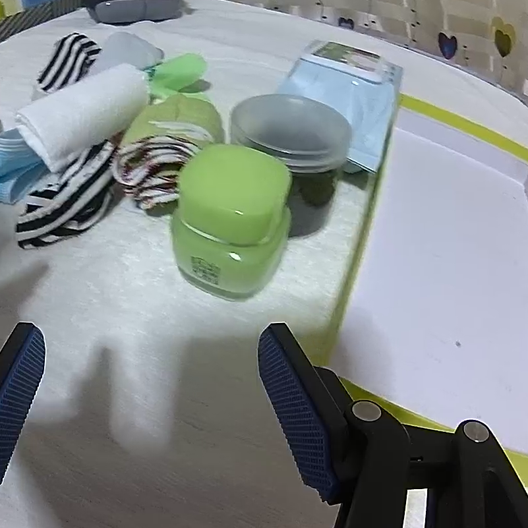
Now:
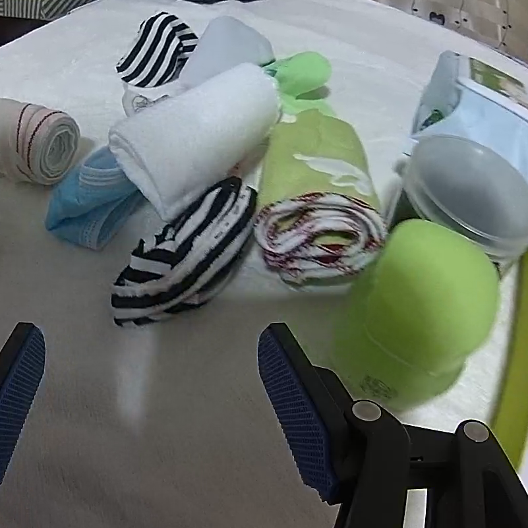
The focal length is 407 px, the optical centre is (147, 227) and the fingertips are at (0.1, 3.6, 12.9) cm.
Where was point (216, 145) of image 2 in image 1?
[92, 119]
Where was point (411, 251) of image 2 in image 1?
[204, 160]
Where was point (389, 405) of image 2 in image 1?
[225, 291]
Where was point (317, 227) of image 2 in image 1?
[154, 161]
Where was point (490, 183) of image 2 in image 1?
[306, 122]
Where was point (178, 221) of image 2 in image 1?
[62, 171]
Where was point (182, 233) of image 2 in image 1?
[63, 178]
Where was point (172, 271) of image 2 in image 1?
[52, 201]
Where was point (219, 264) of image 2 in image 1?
[88, 196]
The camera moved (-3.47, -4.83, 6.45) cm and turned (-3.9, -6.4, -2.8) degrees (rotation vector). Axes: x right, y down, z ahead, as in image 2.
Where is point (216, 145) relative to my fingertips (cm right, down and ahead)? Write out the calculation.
In image 1: (92, 119)
Lens distortion: small
Without the rotation = (92, 119) rotated by (3.9, 6.4, 2.8) degrees = (143, 88)
Shift in x = 143 - 216 = -73 px
Pixels from centre = 143 - 147 = -4 px
Depth = (focal length × move right - pixels from centre × move ahead) / shift = (407 × (-3.47) - (-4) × 6.45) / (-73) = (-1412.29 - (-25.8)) / (-73) = -1386.49 / (-73) = 19.0 cm
Right of the camera = (x - centre x) × depth / focal length = (216 - 147) × 19.0 / 407 = 3.2 cm
Down from the camera = (y - centre y) × depth / focal length = (145 - 227) × 19.0 / 407 = -3.8 cm
From the fingertips = (right, down, depth) - fingertips = (3.2, -3.8, 19.0) - (0.1, 3.6, 12.9) = (3.1, -7.4, 6.1) cm
Between the fingers? no
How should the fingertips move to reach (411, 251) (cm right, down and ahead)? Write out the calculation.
In image 1: (204, 160)
Lens distortion: too large to triangulate
Estimated depth ≈ 11.0 cm
Right of the camera ≈ 8.4 cm
Down from the camera ≈ 0.8 cm
From the fingertips = (right, down, depth) - fingertips = (8.4, 0.8, 11.0) - (0.1, 3.6, 12.9) = (8.3, -2.8, -1.9) cm
Between the fingers? no
